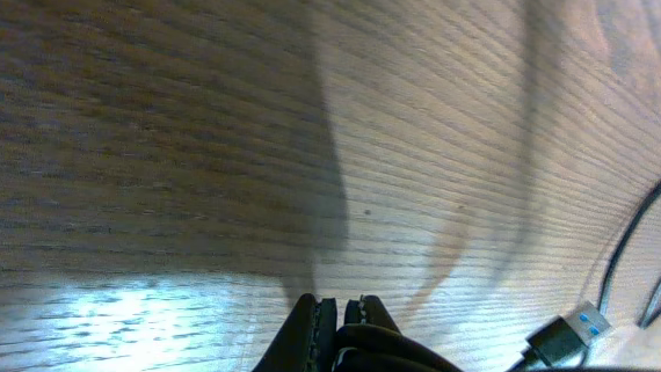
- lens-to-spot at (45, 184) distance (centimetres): 6.6
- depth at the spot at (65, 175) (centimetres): 6.7
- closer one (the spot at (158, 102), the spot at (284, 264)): spot at (158, 102)
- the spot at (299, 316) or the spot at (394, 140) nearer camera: spot at (299, 316)
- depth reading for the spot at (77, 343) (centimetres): 8.1
